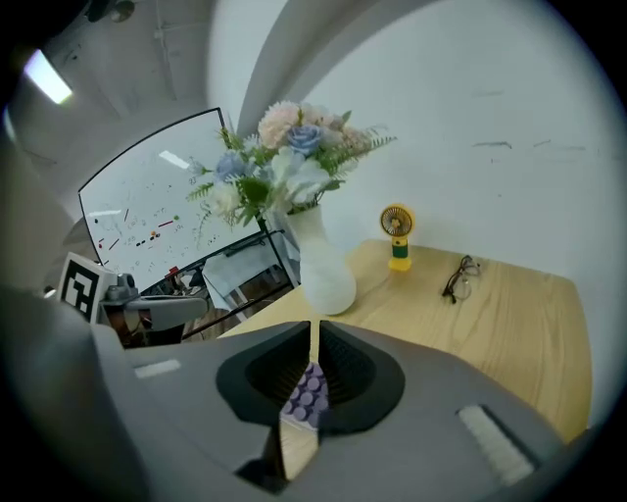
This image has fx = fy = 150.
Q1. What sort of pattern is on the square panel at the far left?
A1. It has a blocky black-and-white pattern, like a printed marker.

Q2. how far away is the spot at (294, 200) from the camera in this shot
No need to be exact.
A2. ~14cm

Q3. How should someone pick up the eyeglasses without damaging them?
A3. Hold them gently by the frame and avoid touching or squeezing the lenses.

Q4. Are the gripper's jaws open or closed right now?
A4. Slightly open

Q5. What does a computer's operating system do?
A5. It manages the computer's hardware and lets other programs run on it.

Q6. Checking: how far is the small yellow fan near (398, 235) from my camera right now? No need to be exact.
A6. ~30cm

